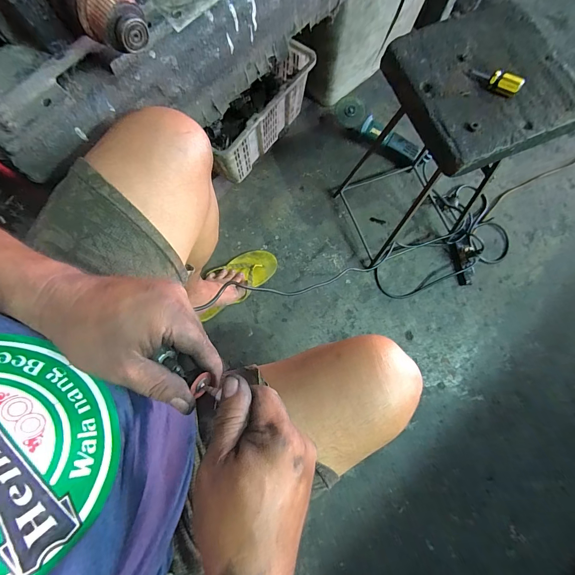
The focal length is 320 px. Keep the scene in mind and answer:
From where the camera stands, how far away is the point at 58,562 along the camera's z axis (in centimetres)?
18.4

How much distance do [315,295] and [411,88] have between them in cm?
54.1

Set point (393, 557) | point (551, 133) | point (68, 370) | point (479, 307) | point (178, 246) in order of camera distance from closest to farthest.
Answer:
point (68, 370)
point (178, 246)
point (551, 133)
point (393, 557)
point (479, 307)

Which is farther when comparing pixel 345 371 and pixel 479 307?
pixel 479 307

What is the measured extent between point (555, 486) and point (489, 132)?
917mm

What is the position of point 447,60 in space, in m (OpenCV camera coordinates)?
(0.253, -0.359, 0.498)

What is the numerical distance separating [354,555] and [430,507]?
222 mm

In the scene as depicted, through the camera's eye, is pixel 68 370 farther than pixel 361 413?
No

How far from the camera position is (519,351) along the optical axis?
0.87m

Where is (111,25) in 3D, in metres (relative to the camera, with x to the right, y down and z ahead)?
(-0.172, -0.256, 0.308)

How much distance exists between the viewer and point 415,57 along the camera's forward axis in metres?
0.50

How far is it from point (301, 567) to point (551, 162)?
1.38 m

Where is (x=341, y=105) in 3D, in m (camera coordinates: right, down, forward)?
(0.162, -0.545, 0.945)

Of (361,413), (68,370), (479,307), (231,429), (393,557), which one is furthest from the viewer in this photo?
(479,307)

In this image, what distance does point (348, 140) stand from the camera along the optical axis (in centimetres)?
101.6

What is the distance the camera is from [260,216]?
0.96m

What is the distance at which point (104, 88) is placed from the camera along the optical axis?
1.297 ft

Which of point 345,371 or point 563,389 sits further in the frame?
point 563,389

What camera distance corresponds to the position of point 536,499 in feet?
2.66

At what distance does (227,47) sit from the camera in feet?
1.53

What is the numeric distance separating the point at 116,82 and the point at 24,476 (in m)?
0.43

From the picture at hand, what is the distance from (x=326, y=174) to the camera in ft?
3.27

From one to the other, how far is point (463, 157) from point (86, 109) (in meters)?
0.51
